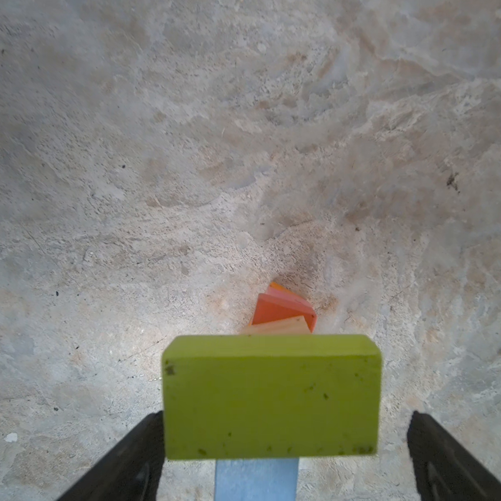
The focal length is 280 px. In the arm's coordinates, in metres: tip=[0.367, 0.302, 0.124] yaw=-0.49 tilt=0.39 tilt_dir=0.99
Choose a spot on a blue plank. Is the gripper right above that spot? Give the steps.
Blue plank: pixel (248, 479)
Spot straight below the gripper: (282, 431)
Error right in the image: about -0.012 m
Error up in the image: about -0.016 m
Image right, in the arm's axes = (cos(yaw), sin(yaw)) = (cos(-0.49), sin(-0.49)) = (0.882, -0.471)
Image up, in the arm's axes = (-sin(yaw), cos(yaw)) = (0.471, 0.882)
Move = error right * image right + error up * image up = -0.012 * (0.882, -0.471) + (-0.016) * (0.471, 0.882) = (-0.018, -0.008) m
Target = tip + move = (0.367, 0.302) + (-0.018, -0.008) = (0.349, 0.294) m
Length of the move = sqrt((-0.018)^2 + (-0.008)^2) = 0.01970 m
Lined up (within 0.02 m)? 0.01970 < 0.02, so yes
